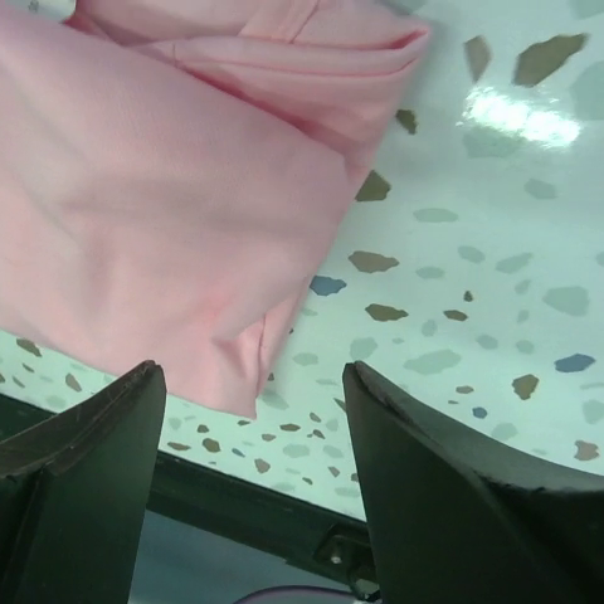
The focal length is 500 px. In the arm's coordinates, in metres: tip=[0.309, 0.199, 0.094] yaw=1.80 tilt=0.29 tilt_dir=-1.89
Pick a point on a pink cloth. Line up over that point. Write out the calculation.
Pink cloth: pixel (127, 191)
Spot straight below the gripper: (288, 265)
Gap right in the image ≈ -0.055 m
Gap up in the image ≈ 0.030 m
Image right, in the arm's axes = (cos(yaw), sin(yaw)) = (cos(1.80), sin(1.80)) = (-0.227, 0.974)
Image up, in the arm's axes = (-sin(yaw), cos(yaw)) = (-0.974, -0.227)
Move = gap right × image right + gap up × image up = -0.055 × (-0.227, 0.974) + 0.030 × (-0.974, -0.227) = (-0.017, -0.060) m
Target = tip + move = (0.309, 0.199) + (-0.017, -0.060) = (0.292, 0.139) m
Length of the move = √((-0.017)² + (-0.060)²) = 0.062 m
Lined up to begin with (within 0.02 m)? 0.062 ≥ 0.02, so no
